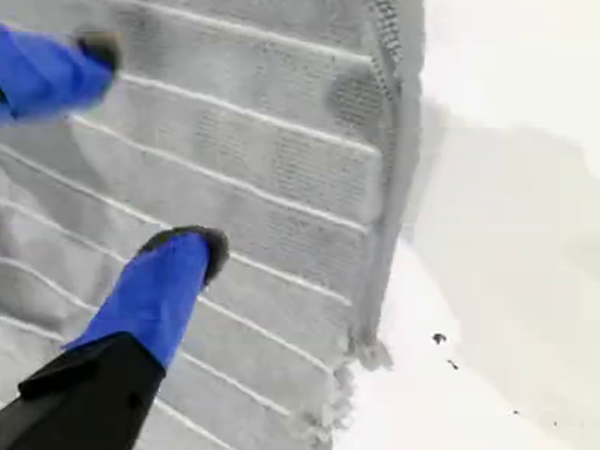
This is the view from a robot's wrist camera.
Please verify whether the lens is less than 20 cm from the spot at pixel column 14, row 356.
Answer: No
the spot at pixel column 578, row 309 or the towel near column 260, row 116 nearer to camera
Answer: The spot at pixel column 578, row 309
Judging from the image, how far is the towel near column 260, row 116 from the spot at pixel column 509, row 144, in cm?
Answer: 7.9 cm
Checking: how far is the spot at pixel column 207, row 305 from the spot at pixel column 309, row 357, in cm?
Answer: 4.5 cm
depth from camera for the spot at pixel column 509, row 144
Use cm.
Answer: 18.9 cm
